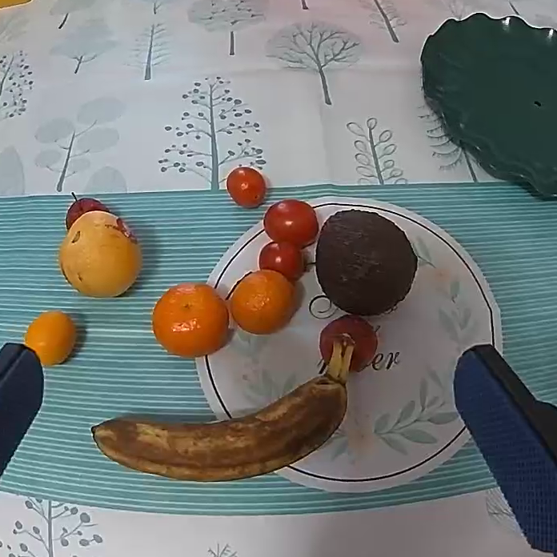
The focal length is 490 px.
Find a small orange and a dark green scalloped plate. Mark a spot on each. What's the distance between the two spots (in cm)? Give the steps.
Small orange: pixel (190, 315), depth: about 27.9 cm
Dark green scalloped plate: pixel (532, 106), depth: about 39.8 cm
Offset across the image: about 34.2 cm
Depth offset = 39.8 - 27.9 = 11.9 cm
Distance = sqrt(offset across the image^2 + depth offset^2) = sqrt(34.2^2 + 11.9^2) = 36.2 cm
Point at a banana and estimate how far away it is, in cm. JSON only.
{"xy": [266, 442], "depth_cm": 23.6}
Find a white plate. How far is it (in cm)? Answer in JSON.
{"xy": [403, 427], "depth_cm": 26.5}
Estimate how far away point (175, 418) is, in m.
0.28
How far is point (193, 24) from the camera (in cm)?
49.7
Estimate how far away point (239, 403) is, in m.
0.28
